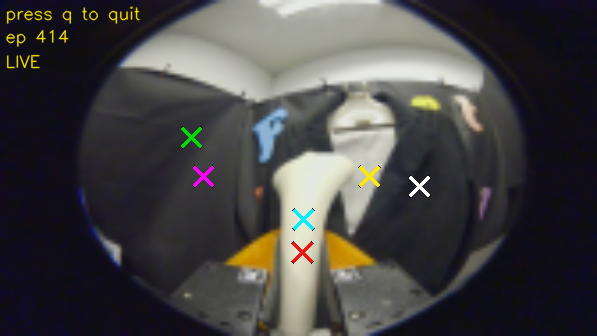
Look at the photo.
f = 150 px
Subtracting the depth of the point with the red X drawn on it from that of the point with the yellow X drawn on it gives 92 millimeters.
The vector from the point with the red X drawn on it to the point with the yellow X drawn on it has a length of 141 millimeters.
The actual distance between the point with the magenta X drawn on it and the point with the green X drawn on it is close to 231 millimeters.
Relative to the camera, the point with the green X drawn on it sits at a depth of 581 millimeters.
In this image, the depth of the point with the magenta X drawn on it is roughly 619 millimeters.
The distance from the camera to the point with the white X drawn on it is 145 millimeters.
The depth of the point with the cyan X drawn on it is 111 millimeters.
